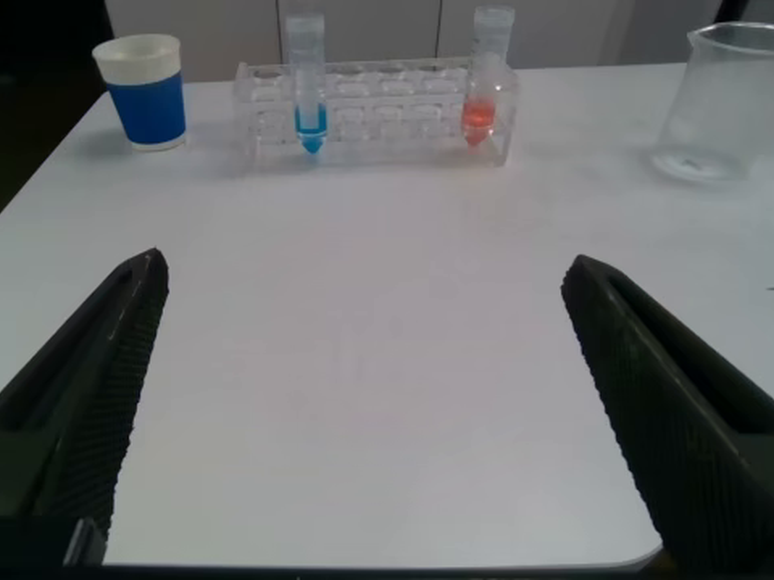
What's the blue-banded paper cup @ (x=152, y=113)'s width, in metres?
Somewhere near 0.061 metres.
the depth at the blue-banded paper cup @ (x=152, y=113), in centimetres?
Maybe 48.0 centimetres.
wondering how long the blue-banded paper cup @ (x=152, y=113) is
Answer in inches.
I make the blue-banded paper cup @ (x=152, y=113) about 4.1 inches.
